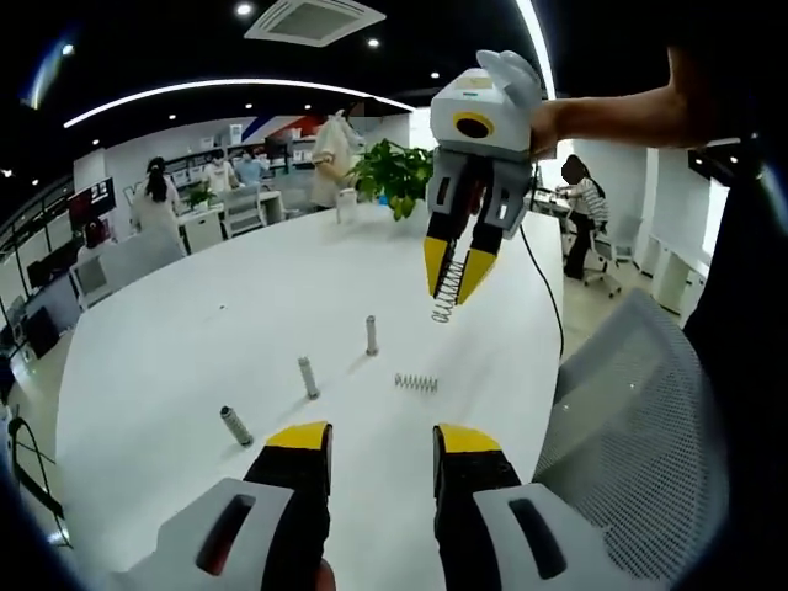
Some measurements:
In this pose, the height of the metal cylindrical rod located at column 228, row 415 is 57 millimeters.
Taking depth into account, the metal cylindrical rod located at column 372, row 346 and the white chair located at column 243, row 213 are 2956 millimeters apart.
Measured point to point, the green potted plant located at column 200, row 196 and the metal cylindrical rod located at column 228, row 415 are 3584 millimeters apart.
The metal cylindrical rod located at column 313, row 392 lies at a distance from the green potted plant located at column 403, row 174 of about 697 millimeters.
